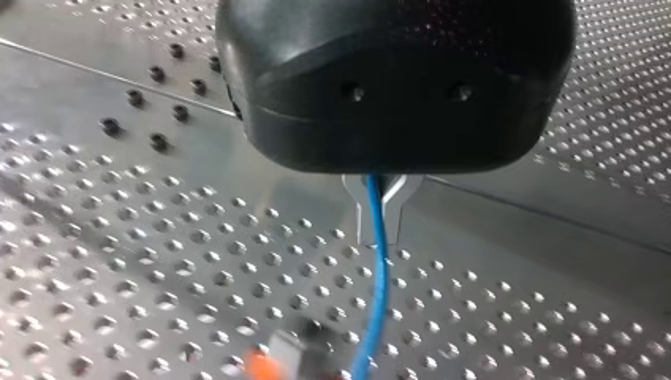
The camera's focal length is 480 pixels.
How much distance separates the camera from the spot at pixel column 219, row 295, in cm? Its depth is about 23.8 centimetres.
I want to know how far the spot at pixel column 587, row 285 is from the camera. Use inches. The spot at pixel column 587, row 285 sits about 11.4 inches away.
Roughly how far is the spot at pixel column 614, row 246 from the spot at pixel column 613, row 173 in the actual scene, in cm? That's roughly 7.7 centimetres.
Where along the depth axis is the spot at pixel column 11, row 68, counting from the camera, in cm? The camera is 31.0 centimetres from the spot at pixel column 11, row 68.
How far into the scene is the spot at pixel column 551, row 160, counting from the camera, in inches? Close to 14.3 inches.
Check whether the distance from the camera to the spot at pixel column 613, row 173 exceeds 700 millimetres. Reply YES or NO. NO
